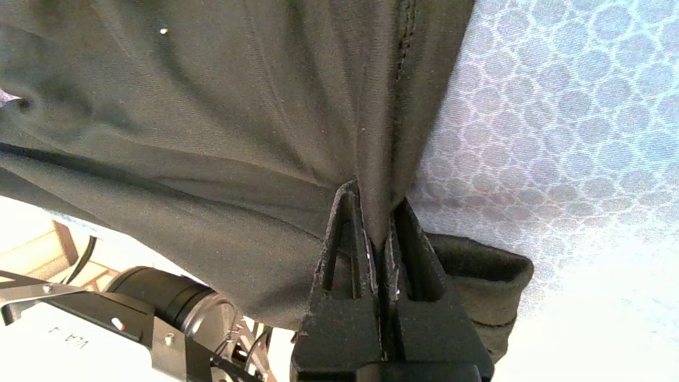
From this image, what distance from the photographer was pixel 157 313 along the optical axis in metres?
0.466

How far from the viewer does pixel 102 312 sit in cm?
42.5

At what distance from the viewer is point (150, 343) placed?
0.390m

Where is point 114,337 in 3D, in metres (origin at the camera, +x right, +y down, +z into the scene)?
(-0.259, 0.164, 0.392)

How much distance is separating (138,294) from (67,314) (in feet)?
0.278

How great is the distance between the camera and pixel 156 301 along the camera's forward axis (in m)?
0.480

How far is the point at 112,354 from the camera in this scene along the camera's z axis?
1.234 feet

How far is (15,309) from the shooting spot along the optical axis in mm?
422

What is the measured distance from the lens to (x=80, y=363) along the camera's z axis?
366 millimetres

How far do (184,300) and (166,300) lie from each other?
0.081 ft

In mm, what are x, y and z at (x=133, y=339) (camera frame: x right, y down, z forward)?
(-238, 167, 393)

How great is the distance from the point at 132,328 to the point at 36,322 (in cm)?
11.2

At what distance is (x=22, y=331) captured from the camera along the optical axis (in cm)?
39.4

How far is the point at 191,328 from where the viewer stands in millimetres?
458

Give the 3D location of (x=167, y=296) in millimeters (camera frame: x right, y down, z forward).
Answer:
(-247, 147, 490)
